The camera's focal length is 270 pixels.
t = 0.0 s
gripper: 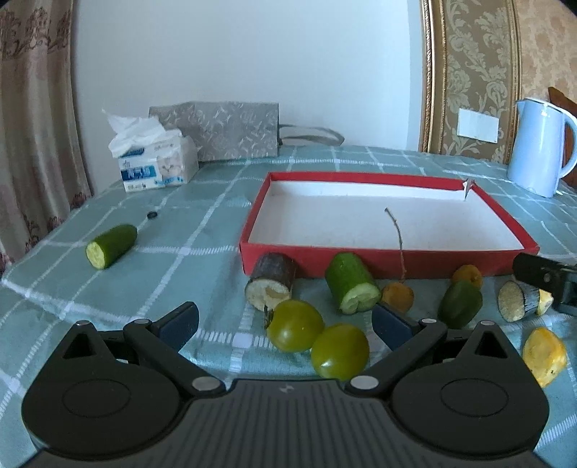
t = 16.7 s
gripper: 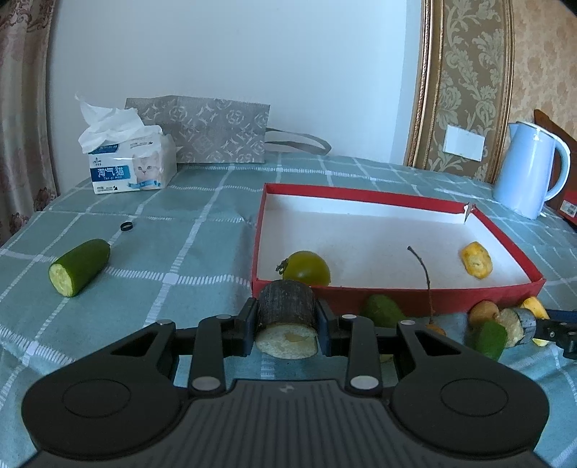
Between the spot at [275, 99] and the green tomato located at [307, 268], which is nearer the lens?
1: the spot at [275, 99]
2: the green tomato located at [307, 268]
2: the green tomato located at [307, 268]
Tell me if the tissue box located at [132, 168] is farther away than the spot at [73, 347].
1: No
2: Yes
2: Yes
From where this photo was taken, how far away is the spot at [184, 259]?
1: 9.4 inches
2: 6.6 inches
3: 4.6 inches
1: 9.4 inches
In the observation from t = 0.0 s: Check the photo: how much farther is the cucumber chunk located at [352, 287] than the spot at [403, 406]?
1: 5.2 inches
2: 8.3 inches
1: 5.2 inches
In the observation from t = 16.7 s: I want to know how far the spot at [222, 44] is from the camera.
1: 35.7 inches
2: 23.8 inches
2: 23.8 inches
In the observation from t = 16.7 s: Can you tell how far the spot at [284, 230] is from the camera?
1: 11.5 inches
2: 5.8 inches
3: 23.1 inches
1: 11.5 inches
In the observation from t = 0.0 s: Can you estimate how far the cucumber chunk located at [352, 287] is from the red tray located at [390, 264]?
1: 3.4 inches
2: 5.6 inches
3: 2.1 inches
3: 2.1 inches
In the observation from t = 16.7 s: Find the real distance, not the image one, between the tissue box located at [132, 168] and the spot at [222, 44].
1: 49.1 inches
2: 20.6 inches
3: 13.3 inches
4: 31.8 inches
2: 20.6 inches
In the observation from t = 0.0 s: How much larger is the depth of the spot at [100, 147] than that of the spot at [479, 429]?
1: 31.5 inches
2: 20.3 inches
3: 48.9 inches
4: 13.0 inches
1: 31.5 inches
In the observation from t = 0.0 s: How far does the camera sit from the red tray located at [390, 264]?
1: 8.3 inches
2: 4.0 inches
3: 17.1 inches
1: 8.3 inches
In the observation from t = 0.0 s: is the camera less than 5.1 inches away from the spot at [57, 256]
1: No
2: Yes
1: No
